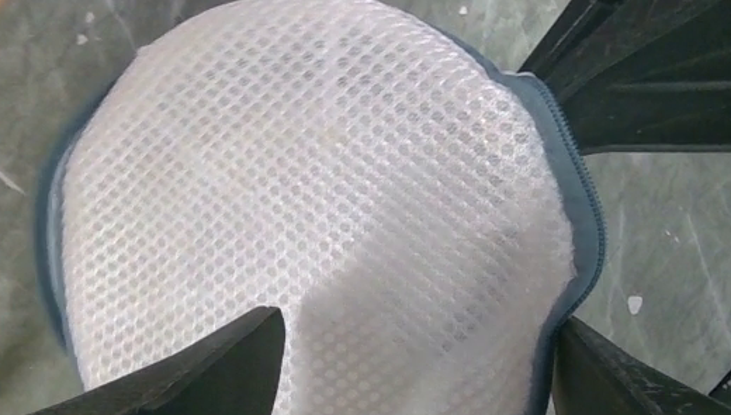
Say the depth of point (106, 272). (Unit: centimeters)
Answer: 17.9 centimeters
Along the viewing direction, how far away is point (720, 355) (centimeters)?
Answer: 32.2 centimeters
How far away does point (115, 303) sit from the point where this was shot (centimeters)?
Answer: 17.7 centimeters
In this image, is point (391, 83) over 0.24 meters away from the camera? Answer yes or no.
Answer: no
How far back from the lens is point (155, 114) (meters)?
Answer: 0.173 meters
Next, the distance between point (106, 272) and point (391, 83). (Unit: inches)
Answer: 3.8 inches
